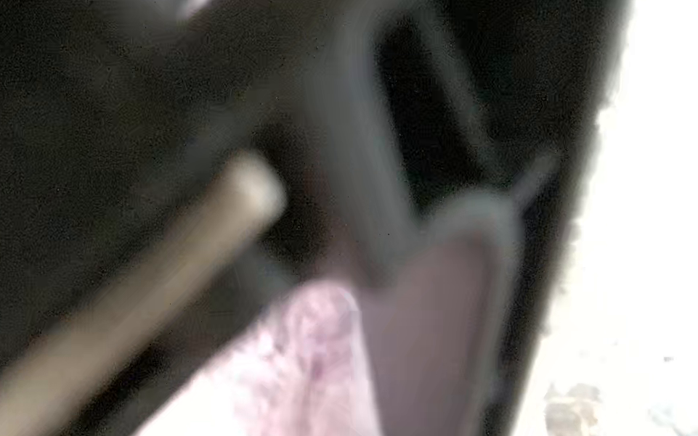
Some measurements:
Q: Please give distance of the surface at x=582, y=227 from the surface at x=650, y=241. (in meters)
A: 0.012
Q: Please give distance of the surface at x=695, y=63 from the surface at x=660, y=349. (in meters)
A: 0.050
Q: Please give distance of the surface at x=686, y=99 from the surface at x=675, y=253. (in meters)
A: 0.027
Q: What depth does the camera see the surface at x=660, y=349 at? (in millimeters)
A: 102
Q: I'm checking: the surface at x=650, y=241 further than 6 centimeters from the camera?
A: Yes.
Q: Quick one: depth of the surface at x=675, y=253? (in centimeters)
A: 10.2
